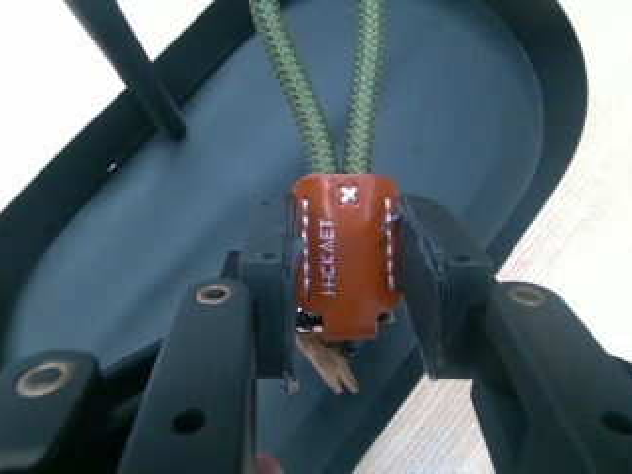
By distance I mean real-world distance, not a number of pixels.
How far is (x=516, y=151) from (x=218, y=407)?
0.189m

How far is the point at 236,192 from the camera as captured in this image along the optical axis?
18.9 cm

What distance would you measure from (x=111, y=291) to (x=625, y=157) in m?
0.239

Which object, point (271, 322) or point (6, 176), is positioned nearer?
point (271, 322)

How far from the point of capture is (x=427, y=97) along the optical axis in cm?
20.2

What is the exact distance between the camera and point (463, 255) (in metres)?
0.079

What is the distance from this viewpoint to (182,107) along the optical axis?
0.196m

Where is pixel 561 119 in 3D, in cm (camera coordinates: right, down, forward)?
(11.1, -5.3, 19.1)

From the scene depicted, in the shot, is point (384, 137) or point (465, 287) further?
point (384, 137)

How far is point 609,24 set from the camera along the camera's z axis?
212mm

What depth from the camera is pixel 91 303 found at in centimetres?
17.8

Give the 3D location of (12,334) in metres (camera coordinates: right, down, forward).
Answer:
(-0.124, 0.040, 0.175)

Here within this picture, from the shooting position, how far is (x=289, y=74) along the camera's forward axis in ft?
0.334

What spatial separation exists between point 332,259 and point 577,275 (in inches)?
5.61

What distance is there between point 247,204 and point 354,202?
9.9cm

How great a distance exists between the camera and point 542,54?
0.200m

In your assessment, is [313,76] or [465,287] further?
[313,76]

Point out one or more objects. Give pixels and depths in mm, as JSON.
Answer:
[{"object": "dark tray", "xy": [147, 228], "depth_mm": 185}, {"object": "brown leather key fob", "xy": [346, 259], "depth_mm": 98}]
